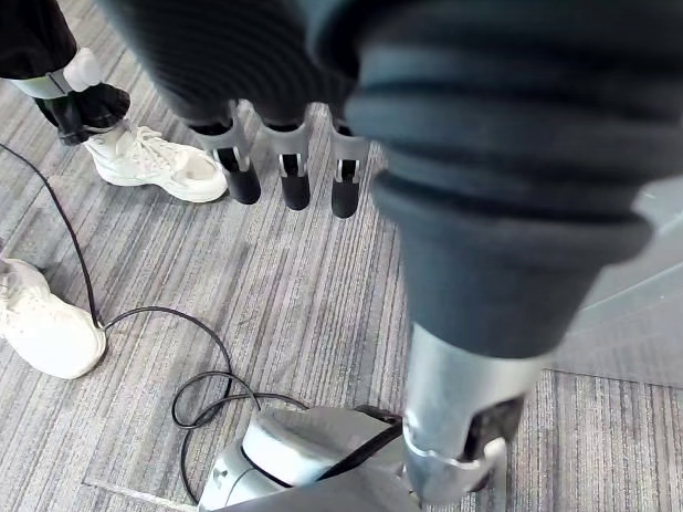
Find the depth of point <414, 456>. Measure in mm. 97
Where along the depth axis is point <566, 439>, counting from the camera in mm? 440
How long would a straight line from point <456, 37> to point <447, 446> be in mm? 94
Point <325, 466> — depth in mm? 199
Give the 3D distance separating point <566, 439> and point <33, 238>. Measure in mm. 930
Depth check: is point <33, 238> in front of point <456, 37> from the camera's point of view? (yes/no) No
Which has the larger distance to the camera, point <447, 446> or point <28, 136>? point <28, 136>
